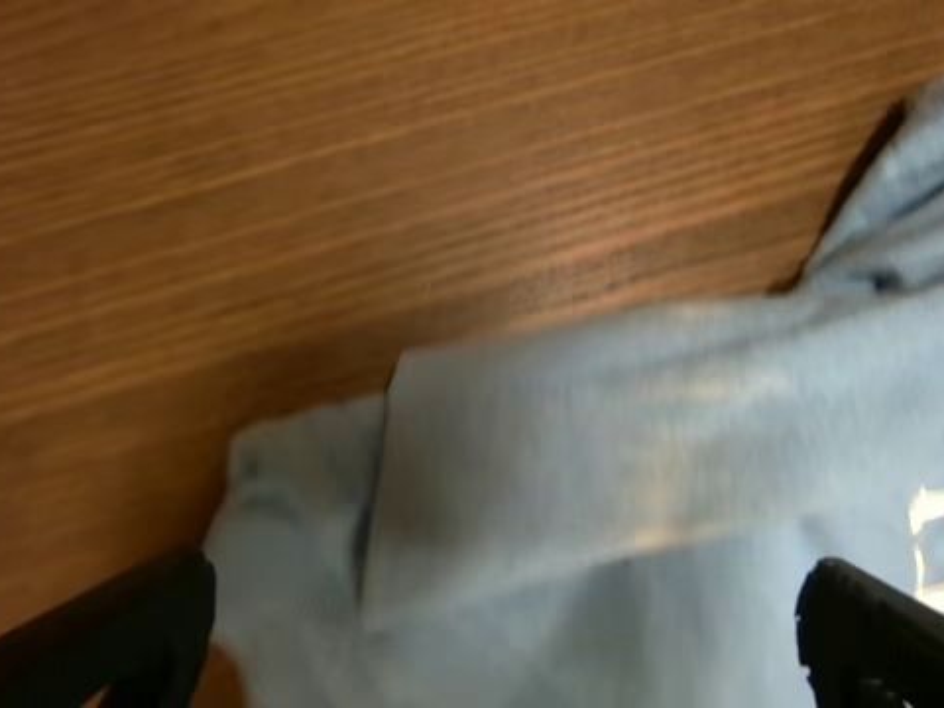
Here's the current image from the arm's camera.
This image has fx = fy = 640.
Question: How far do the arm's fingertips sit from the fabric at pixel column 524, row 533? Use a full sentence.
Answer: The distance separating the fabric at pixel column 524, row 533 from the fingertips is 43 mm.

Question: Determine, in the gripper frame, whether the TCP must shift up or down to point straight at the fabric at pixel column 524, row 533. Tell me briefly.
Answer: It's down in the gripper's frame.

